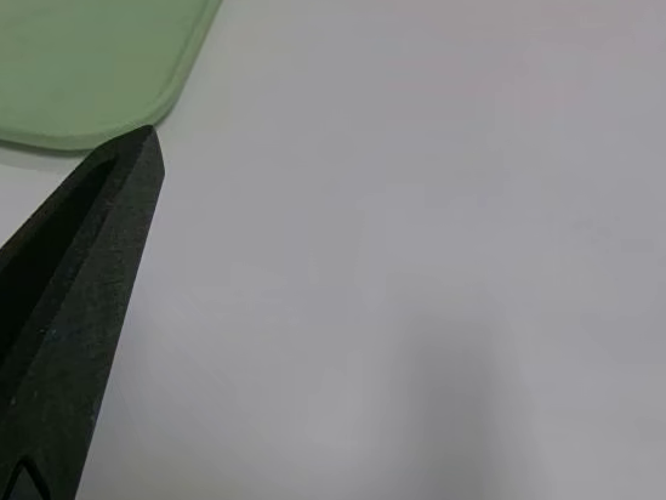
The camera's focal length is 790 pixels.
> From the camera, how far is the spot at [92, 358] in mm?
about 97 millimetres
> please estimate depth for the spot at [436, 328]
Report lengths in mm.
about 239 millimetres
> What is the true 3D distance from the spot at [506, 283] to the spot at [436, 328] in mm?
about 30 millimetres
> How far is it from the spot at [601, 5] over to the spot at [92, 358] in mm?
about 310 millimetres
> which one is more distant the spot at [608, 449] or the spot at [601, 5]
the spot at [601, 5]
> Of the spot at [274, 216] and the spot at [342, 409], is the latter farther from the camera? Answer yes or no.
no
> Camera-to-spot at [506, 283] range in mm?
about 251 millimetres
> What's the straight distance from the spot at [342, 409] over to the spot at [274, 216] in mm?
about 69 millimetres
